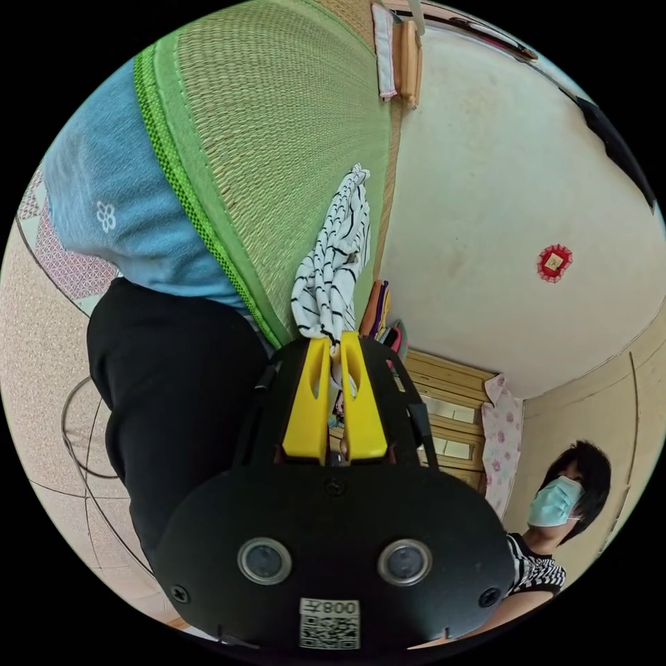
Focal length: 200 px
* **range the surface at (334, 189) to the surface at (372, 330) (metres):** 1.44
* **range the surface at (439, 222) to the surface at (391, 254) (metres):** 0.59
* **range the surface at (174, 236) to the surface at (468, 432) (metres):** 3.43
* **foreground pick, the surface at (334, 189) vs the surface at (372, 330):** surface at (334, 189)
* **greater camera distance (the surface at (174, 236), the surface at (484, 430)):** surface at (484, 430)
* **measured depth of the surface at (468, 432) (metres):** 2.34
